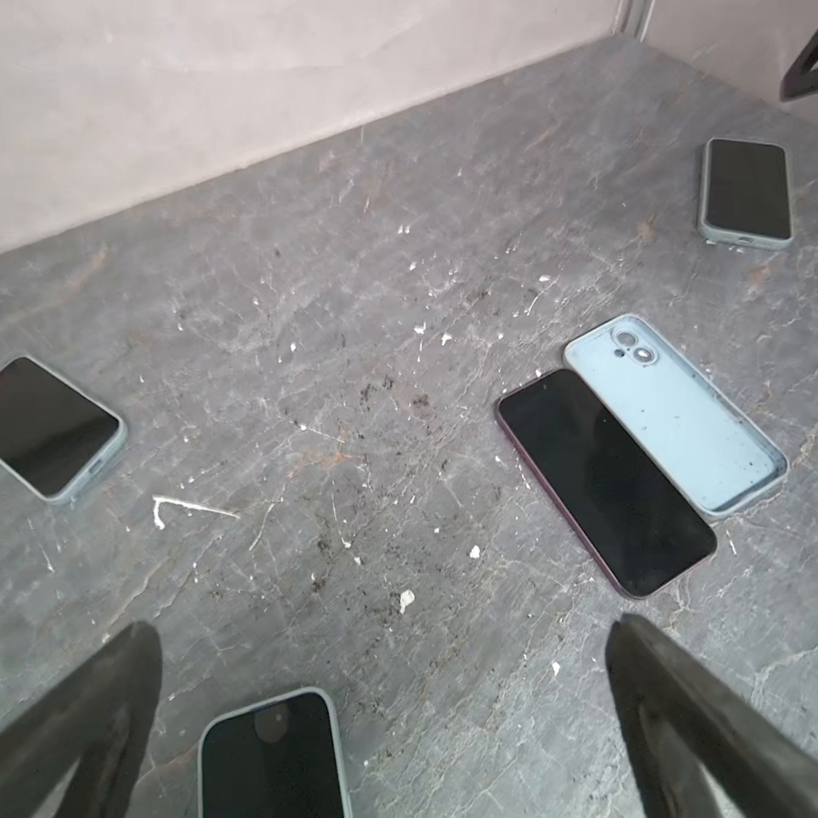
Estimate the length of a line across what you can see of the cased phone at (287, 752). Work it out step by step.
Physical size ≈ 7.6 cm
Endpoints: (198, 752), (341, 752)
Size in the image = 341 - 198 = 143 px
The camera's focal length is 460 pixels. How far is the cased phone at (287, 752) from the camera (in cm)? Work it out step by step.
Depth = focal length × physical size / size in the image = 460 × 7.6 / 143 = 24.4 cm
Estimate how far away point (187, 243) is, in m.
0.49
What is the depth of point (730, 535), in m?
0.29
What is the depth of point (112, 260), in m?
0.49
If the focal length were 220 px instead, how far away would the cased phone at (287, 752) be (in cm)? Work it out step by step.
Depth = focal length × physical size / size in the image = 220 × 7.6 / 143 = 11.7 cm
